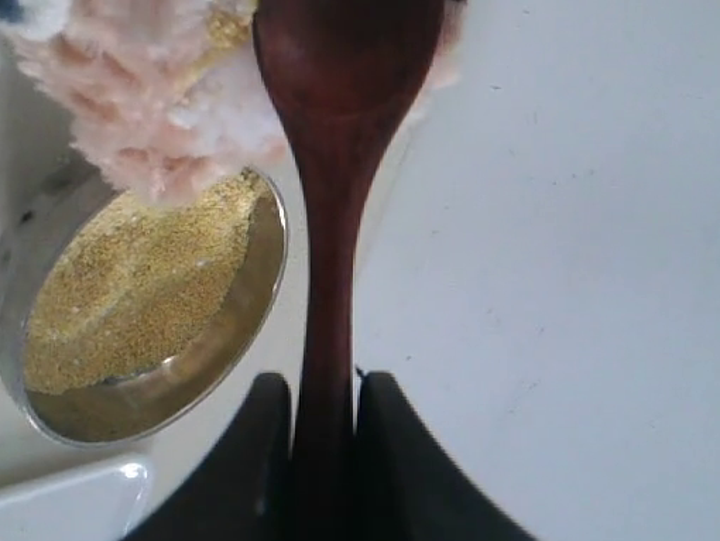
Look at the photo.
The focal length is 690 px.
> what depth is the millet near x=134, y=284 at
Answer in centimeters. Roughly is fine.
31
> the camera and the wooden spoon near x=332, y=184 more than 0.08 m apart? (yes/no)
Yes
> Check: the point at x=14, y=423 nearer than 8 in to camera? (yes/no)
No
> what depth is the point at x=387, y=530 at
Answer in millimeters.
85
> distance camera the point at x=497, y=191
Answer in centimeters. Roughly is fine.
49
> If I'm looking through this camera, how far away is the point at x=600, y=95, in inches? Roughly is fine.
18
